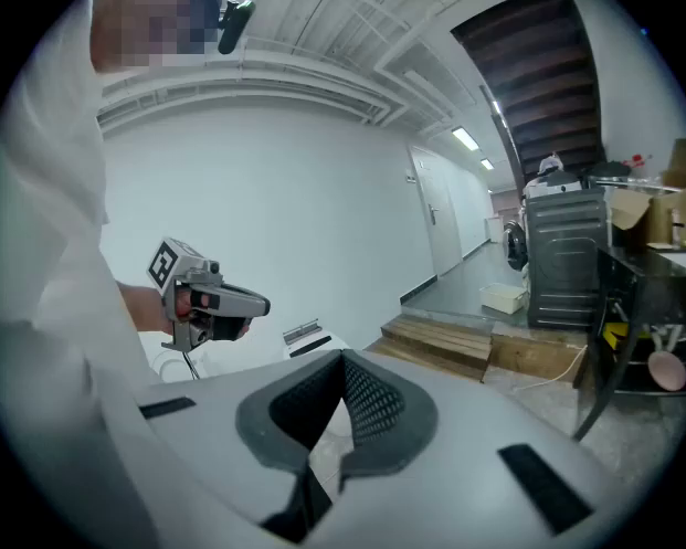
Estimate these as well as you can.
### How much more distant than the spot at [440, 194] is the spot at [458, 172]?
Approximately 60 cm

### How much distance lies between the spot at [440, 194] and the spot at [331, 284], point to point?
Approximately 242 cm

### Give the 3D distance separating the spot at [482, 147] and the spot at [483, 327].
Approximately 455 cm

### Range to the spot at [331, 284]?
Approximately 133 cm

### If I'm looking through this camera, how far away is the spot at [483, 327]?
Approximately 105 cm

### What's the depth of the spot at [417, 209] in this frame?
Approximately 198 cm

